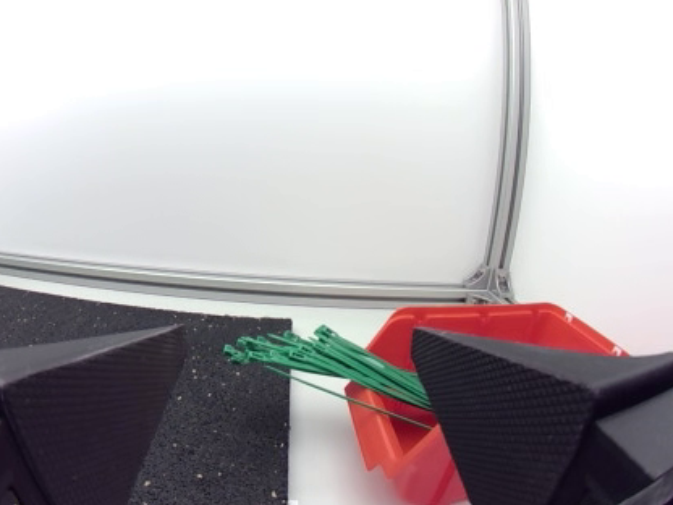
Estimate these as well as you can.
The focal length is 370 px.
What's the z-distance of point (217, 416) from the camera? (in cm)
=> 31.1 cm
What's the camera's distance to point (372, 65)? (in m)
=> 0.556 m
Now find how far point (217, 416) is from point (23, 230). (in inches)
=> 24.7 in
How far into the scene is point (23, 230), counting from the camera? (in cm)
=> 56.3 cm
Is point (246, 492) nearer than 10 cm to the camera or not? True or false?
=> false
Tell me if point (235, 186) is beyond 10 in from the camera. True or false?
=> true
